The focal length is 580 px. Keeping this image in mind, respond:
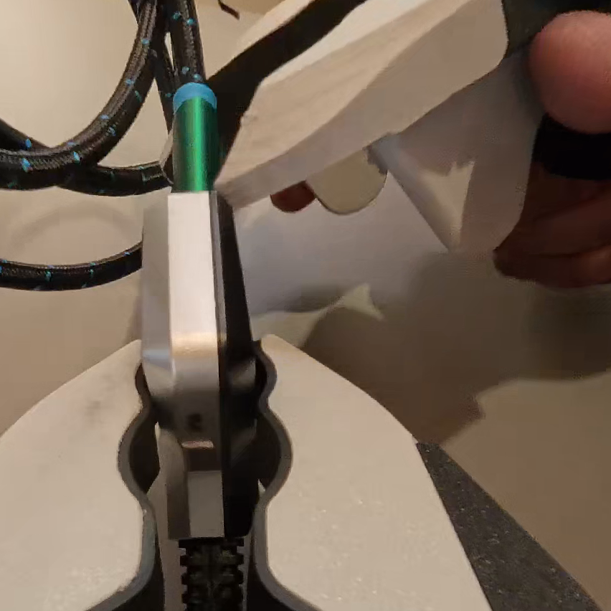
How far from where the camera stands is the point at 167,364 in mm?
90

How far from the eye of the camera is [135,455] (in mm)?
91

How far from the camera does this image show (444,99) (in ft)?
0.383

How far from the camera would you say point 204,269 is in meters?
0.098

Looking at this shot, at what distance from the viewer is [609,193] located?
178mm

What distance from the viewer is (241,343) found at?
102mm

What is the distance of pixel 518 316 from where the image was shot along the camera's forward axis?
238 mm

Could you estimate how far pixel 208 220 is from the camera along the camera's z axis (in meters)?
0.104

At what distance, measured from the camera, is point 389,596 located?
0.068 m
